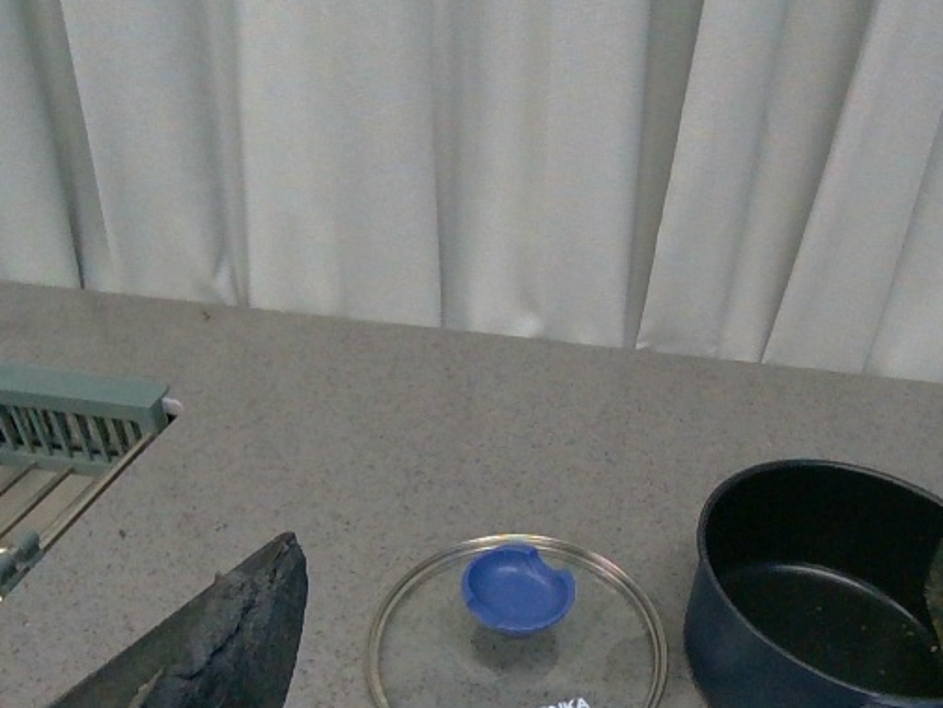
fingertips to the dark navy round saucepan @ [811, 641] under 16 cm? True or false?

false

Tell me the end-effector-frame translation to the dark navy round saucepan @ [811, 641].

14.9 cm to the right, 26.3 cm down, 23.6 cm forward

